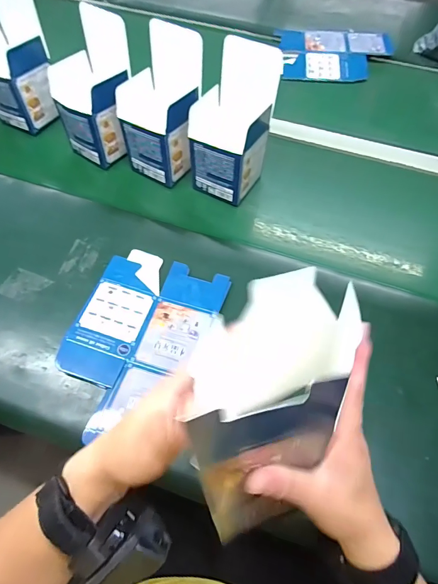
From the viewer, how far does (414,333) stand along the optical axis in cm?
43.3

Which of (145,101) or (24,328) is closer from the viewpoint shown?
(24,328)

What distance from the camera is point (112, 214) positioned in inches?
21.09

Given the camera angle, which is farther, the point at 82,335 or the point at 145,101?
the point at 145,101

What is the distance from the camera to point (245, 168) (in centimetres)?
49.5

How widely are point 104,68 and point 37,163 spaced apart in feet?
0.691

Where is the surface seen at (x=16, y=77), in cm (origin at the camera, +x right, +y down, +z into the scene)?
(-30.4, -32.3, 53.5)

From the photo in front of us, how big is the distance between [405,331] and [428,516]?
0.194m

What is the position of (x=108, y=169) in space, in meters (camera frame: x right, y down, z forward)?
(-0.179, -0.199, 0.579)

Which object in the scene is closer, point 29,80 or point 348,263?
point 348,263

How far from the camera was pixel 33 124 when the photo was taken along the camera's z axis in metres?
0.594

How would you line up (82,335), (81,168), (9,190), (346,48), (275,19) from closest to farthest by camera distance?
(82,335) < (9,190) < (81,168) < (346,48) < (275,19)

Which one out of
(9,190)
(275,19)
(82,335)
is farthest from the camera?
(275,19)

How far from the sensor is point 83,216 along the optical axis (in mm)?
523

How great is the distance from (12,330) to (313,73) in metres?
0.682

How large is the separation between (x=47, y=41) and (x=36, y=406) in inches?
21.20

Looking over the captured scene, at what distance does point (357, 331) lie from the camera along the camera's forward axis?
0.196 m

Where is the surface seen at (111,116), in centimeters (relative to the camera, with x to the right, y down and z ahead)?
(-15.7, -25.7, 52.1)

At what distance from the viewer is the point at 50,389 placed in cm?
40.8

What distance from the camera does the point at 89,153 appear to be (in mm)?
569

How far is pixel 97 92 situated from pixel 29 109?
6.67 inches

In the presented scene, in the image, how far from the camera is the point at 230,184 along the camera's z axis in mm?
512

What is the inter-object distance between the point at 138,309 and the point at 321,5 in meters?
0.831
